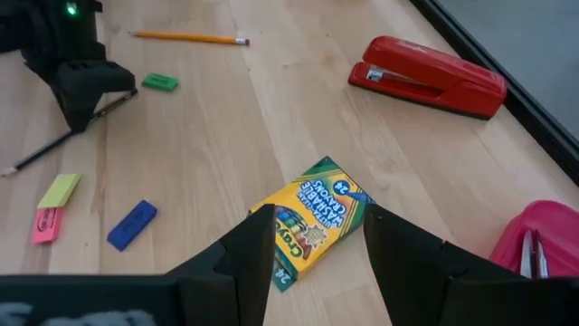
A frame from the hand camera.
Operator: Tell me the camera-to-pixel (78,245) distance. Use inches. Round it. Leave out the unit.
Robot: 11
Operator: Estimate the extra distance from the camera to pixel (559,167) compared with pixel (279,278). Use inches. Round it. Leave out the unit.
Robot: 2
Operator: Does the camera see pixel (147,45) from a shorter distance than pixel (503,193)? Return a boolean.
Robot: False
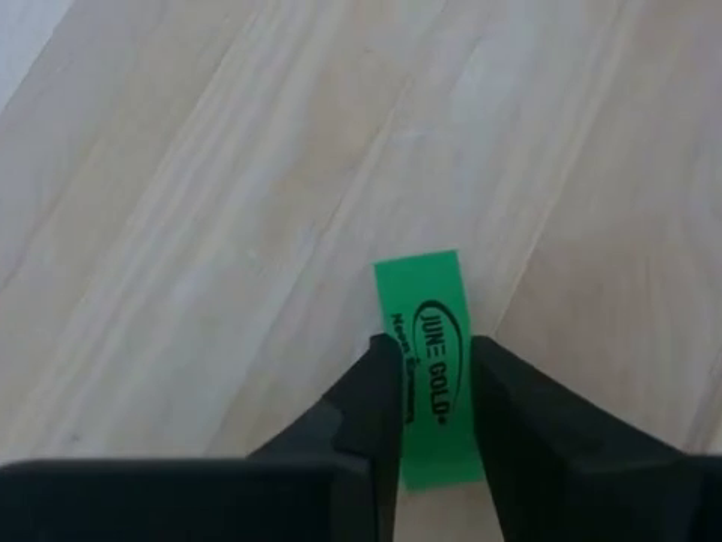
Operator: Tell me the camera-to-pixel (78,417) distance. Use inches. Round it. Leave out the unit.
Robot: 4
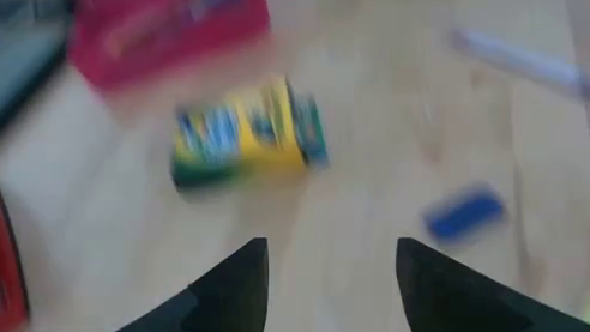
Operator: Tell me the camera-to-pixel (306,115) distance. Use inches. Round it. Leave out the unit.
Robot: 12
